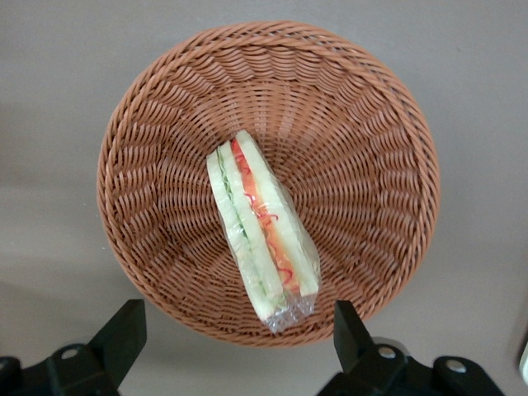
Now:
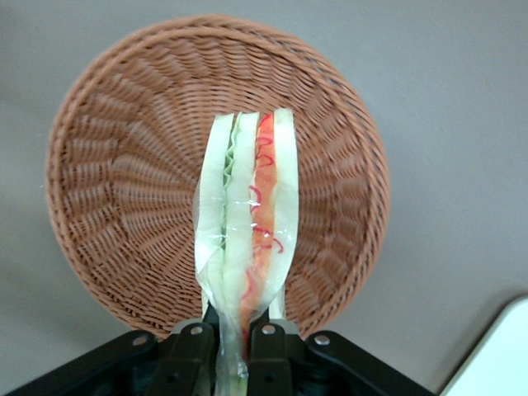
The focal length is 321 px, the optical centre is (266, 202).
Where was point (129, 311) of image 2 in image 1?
[225, 329]
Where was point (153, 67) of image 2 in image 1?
[162, 103]
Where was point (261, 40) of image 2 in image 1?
[255, 38]
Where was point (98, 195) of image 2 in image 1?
[157, 238]
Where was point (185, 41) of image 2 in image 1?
[183, 68]
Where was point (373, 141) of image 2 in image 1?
[397, 90]
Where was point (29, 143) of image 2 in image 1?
[78, 215]
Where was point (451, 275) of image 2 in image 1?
[516, 188]
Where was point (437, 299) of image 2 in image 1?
[509, 216]
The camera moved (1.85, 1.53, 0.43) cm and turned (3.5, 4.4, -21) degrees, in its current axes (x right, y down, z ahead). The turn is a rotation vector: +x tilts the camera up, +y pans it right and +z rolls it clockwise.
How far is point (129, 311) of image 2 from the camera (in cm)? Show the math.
In image 1: (225, 329)
Lens distortion: small
Corrected for the turn = (225, 329) rotated by (-3.5, -4.4, 21) degrees = (150, 325)
Disparity in x = 150 - 129 = 21 px
Pixels from centre = 150 - 266 = -116 px
Depth = (focal length * move right - pixels from centre * move ahead) / disparity = (321 * 1.85 - (-116) * 0.43) / 21 = (593.85 - (-49.88)) / 21 = 643.73 / 21 = 30.7 cm
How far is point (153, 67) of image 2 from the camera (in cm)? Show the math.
In image 1: (162, 103)
Lens distortion: small
Corrected for the turn = (162, 103) rotated by (-3.5, -4.4, 21) degrees = (177, 87)
Disparity in x = 177 - 153 = 24 px
Pixels from centre = 177 - 266 = -89 px
Depth = (focal length * move right - pixels from centre * move ahead) / disparity = (321 * 1.85 - (-89) * 0.43) / 24 = (593.85 - (-38.27)) / 24 = 632.12 / 24 = 26.3 cm
